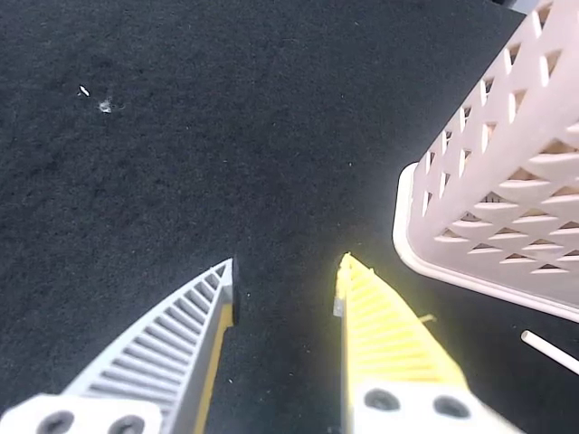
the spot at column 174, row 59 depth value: 24.5 cm.
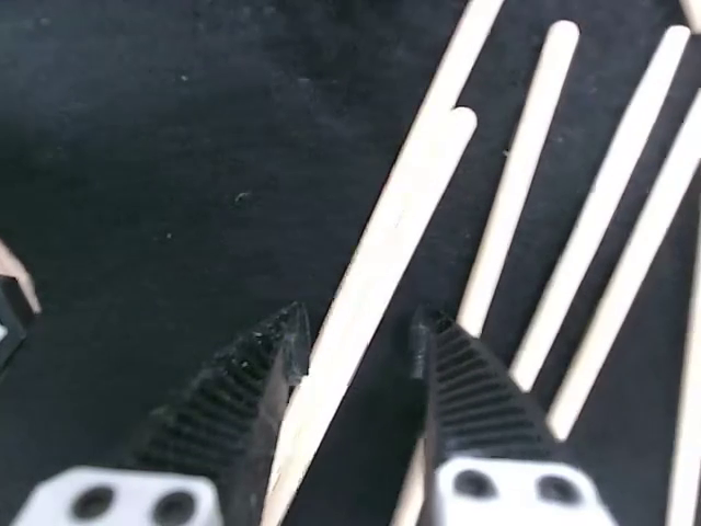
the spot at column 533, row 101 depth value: 10.7 cm.
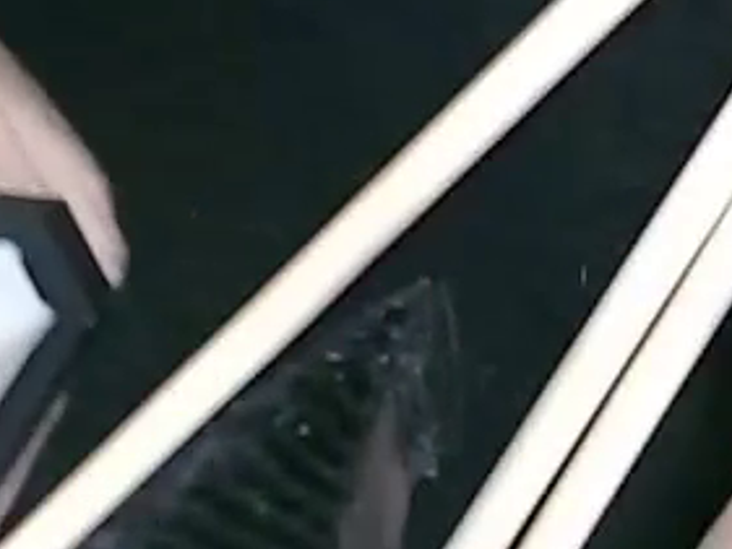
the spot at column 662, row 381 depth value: 12.5 cm.
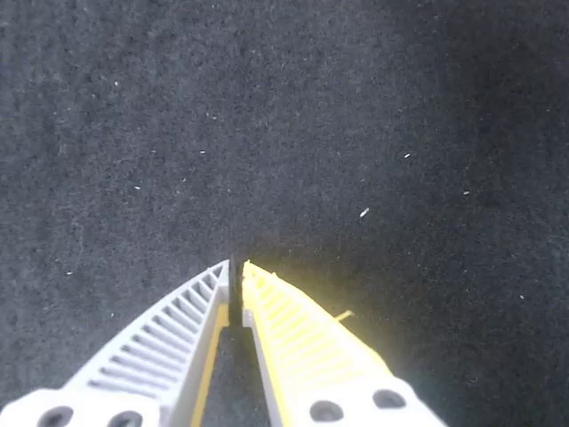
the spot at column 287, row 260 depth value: 13.6 cm.
